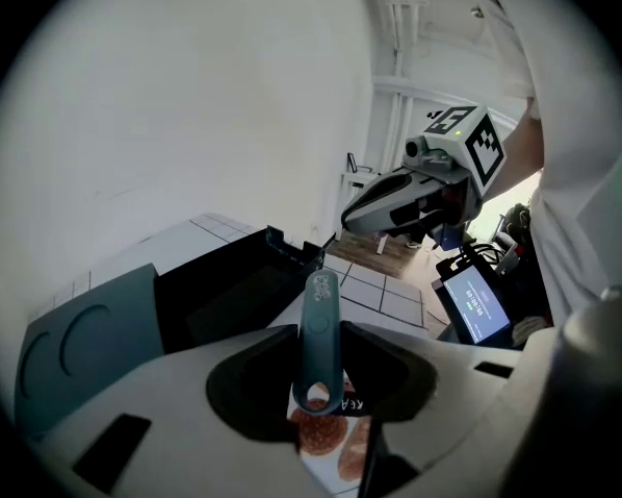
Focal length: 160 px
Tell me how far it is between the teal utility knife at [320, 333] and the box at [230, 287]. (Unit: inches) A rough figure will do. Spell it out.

Eight inches

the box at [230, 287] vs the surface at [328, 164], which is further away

The surface at [328, 164]

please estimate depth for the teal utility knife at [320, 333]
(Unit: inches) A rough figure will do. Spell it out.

Four inches

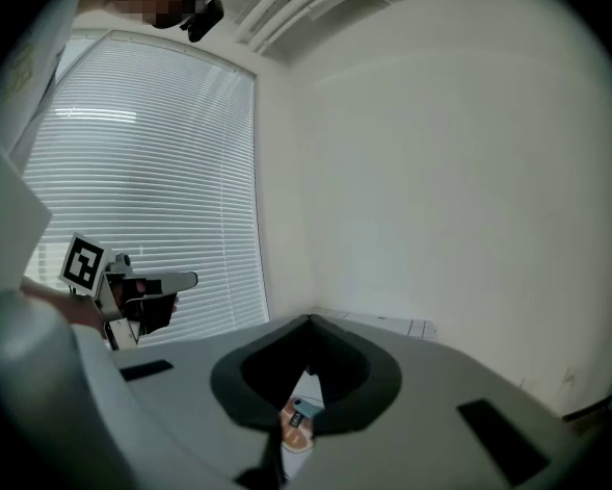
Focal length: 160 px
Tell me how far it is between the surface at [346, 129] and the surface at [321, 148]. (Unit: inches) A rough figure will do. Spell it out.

Seven inches

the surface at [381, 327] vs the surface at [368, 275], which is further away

The surface at [368, 275]

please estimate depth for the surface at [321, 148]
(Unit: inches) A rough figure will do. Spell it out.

Thirty-one inches

